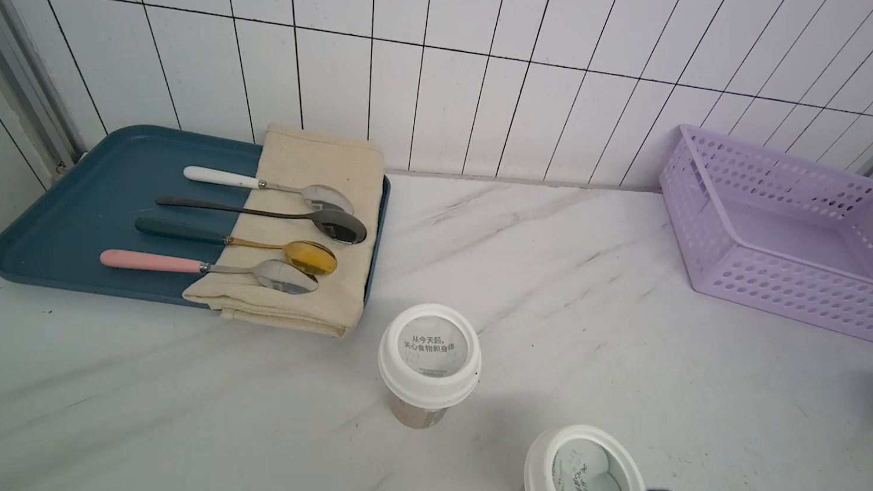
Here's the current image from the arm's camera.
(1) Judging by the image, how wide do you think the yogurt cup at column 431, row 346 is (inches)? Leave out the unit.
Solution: 2.6
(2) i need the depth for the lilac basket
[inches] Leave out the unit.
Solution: 24.1
